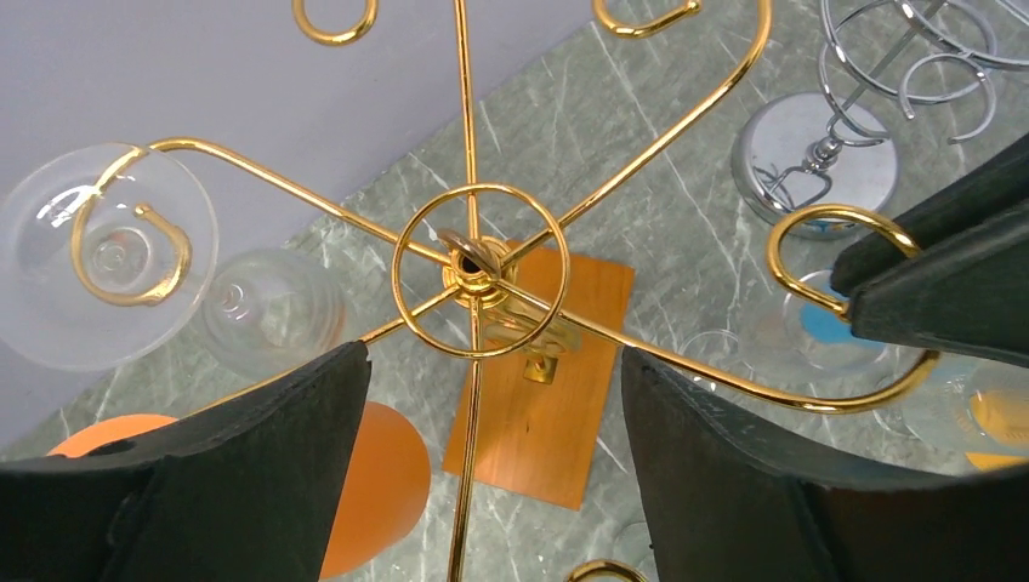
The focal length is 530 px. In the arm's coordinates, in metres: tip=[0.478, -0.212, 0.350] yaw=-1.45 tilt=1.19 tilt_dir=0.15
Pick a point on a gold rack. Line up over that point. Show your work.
Gold rack: pixel (481, 284)
Going straight down, the gripper lands at: (533, 424)
Error right in the picture: about -0.006 m
Error up in the picture: about 0.026 m
Picture right, in the arm's axes = (cos(yaw), sin(yaw)) = (cos(-1.45), sin(-1.45)) = (0.121, -0.993)
Picture up, in the arm's axes = (-sin(yaw), cos(yaw)) = (0.993, 0.121)
Move = error right * picture right + error up * picture up = -0.006 * (0.121, -0.993) + 0.026 * (0.993, 0.121) = (0.025, 0.009) m
Goal = tip + move = (0.478, -0.212) + (0.025, 0.009) = (0.503, -0.203) m
Distance to move = sqrt(0.025^2 + 0.009^2) = 0.027 m
Lined up already (within 0.02 m)? 0.027 >= 0.02, so no
